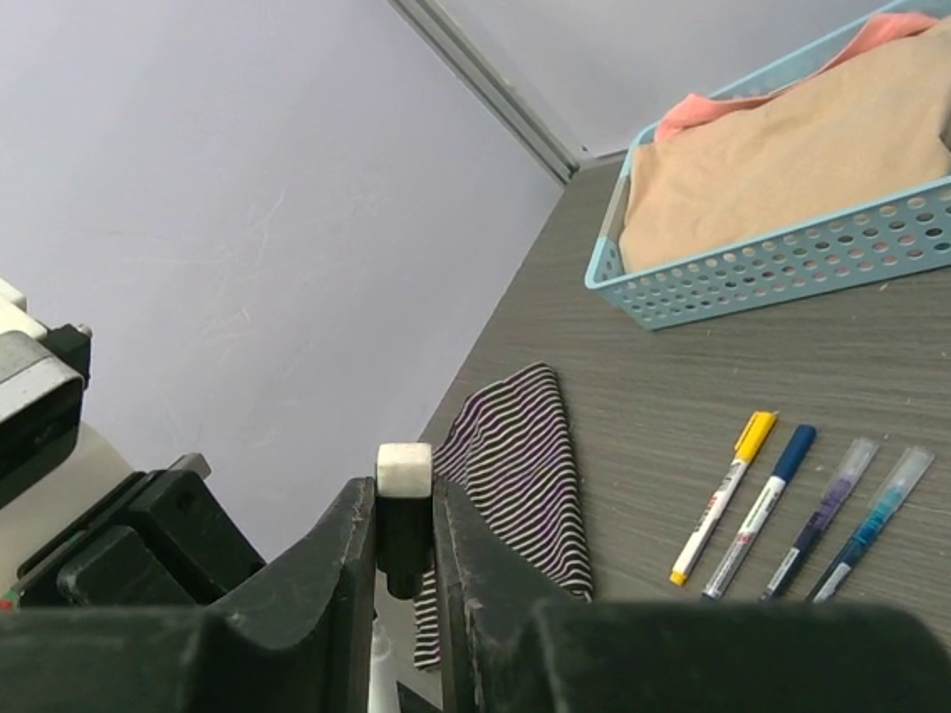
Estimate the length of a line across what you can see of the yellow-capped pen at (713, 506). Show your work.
Actual size ≈ 14.0 cm
Edge pixels: (671, 581), (768, 411)
Size in the image = sqrt((768 - 671)^2 + (581 - 411)^2) = 196 px
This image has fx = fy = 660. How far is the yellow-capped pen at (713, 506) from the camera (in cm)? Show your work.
Depth = focal length * actual size / size in the image = 660 * 14.0 / 196 = 47.1 cm
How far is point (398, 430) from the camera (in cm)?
88.3
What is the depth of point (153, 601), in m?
0.185
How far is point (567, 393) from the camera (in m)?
0.665
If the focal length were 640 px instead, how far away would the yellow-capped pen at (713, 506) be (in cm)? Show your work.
Depth = focal length * actual size / size in the image = 640 * 14.0 / 196 = 45.7 cm
